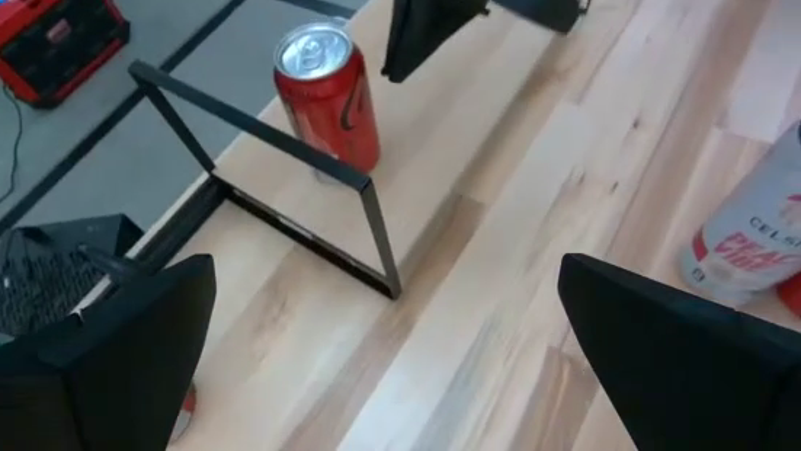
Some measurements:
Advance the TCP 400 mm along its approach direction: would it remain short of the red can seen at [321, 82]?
no

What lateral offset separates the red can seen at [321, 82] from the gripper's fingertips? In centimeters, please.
2.6 to the left

